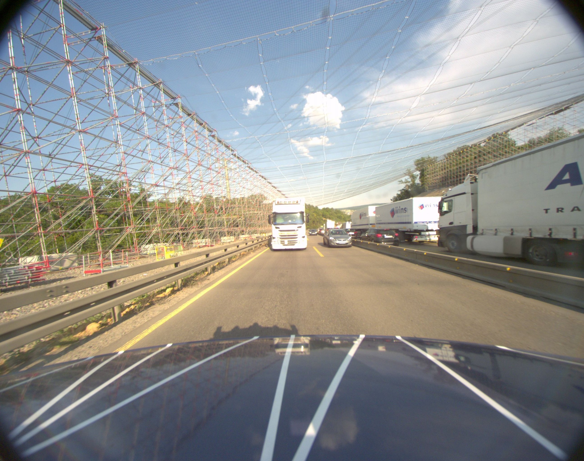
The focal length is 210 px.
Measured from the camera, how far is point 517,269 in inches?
281

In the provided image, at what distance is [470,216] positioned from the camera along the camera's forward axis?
31.8ft

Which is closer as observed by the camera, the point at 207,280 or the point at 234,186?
the point at 207,280

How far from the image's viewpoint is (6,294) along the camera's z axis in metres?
7.08

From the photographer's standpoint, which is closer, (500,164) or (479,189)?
(500,164)

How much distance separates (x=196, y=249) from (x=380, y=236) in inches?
713

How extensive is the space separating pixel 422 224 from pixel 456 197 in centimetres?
502

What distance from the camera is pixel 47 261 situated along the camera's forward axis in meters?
11.3

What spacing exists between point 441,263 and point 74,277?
15491 mm

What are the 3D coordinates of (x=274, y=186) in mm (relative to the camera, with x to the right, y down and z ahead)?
(-6196, -15277, 68074)

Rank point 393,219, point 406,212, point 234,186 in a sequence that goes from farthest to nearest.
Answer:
point 234,186 → point 393,219 → point 406,212

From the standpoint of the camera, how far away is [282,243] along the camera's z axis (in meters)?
13.9

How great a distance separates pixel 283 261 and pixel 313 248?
6.18 metres

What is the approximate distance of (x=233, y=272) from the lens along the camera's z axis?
8.25m

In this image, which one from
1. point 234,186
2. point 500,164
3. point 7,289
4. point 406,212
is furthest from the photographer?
point 234,186

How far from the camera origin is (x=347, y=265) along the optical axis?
8.84m

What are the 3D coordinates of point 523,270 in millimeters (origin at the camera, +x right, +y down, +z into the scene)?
(7779, 1285, 6929)

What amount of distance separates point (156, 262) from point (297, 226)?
9.27 meters

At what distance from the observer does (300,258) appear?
11605 millimetres

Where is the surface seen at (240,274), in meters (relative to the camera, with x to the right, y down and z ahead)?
(-2.04, 1.60, 7.91)

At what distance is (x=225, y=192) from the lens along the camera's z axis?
3277cm

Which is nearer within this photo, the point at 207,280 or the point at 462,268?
the point at 462,268

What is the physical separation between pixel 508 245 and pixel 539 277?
238 cm
